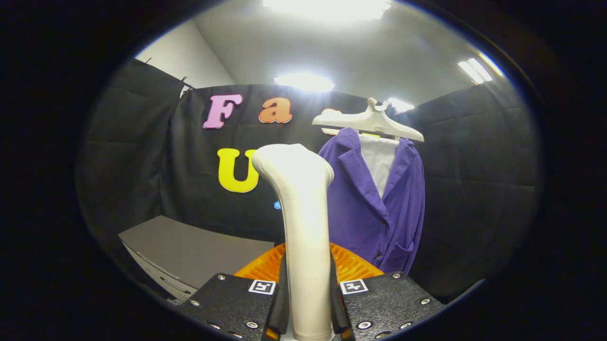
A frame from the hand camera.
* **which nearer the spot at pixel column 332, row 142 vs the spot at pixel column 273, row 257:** The spot at pixel column 273, row 257
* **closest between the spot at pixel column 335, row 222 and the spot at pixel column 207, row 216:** The spot at pixel column 335, row 222
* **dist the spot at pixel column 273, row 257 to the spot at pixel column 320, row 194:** 7.0 cm
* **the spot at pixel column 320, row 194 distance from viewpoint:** 12.5 cm
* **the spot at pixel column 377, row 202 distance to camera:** 35.2 cm
